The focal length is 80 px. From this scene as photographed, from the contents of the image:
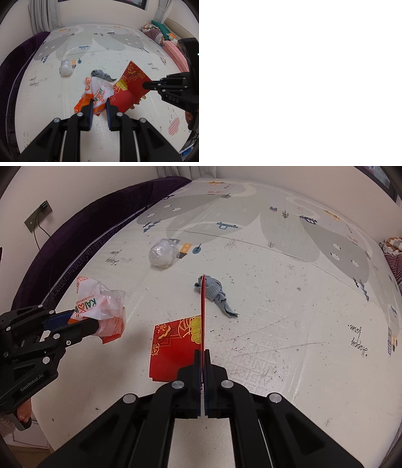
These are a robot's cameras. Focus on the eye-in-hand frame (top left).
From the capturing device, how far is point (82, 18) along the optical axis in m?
0.858

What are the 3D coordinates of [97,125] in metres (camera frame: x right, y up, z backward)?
(-0.009, -0.163, -0.246)

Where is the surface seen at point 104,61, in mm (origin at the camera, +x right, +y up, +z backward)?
(26, 106, -420)

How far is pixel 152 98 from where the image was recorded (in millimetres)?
317

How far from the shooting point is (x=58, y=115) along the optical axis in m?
0.247

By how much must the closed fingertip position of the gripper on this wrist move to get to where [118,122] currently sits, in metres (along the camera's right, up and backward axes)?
(0.019, -0.008, 0.062)

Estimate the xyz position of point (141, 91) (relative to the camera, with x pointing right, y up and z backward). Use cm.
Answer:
(11.0, -2.8, -17.9)

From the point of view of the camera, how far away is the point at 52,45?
0.532 m

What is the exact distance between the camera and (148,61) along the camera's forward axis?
0.477 m

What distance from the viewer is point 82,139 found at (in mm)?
209

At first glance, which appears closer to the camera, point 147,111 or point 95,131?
point 95,131

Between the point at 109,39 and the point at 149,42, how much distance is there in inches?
24.14

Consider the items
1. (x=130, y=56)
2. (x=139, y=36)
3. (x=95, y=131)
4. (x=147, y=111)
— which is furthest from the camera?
(x=139, y=36)

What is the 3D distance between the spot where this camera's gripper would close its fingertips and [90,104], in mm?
39

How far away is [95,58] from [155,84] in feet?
1.180

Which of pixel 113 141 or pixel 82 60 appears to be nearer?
pixel 113 141

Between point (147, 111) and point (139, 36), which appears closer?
point (147, 111)

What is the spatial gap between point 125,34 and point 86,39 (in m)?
0.497

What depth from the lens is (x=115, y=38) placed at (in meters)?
0.637

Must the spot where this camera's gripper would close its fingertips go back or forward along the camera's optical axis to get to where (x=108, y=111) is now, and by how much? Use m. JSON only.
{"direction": "back", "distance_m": 0.044}

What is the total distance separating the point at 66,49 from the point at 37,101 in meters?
0.393

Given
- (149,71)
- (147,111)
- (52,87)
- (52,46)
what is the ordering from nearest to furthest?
(147,111), (52,87), (149,71), (52,46)

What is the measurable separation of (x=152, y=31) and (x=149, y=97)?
115.4 centimetres

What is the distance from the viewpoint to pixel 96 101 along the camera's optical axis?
0.102 m

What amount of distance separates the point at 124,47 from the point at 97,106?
0.561 m

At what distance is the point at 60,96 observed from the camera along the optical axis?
29.3 centimetres

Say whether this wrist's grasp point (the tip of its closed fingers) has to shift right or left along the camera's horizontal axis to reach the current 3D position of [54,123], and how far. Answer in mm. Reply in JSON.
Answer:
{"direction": "left", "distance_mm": 45}
